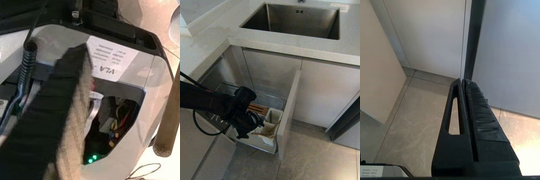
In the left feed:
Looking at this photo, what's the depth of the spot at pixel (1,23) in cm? About 59.3 cm.
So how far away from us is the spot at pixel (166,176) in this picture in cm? About 162.7 cm.
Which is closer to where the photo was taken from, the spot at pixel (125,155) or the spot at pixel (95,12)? The spot at pixel (95,12).
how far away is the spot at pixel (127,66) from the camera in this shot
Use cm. About 62.5 cm.
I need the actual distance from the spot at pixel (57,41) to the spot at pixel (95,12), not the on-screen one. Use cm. About 9.7 cm.
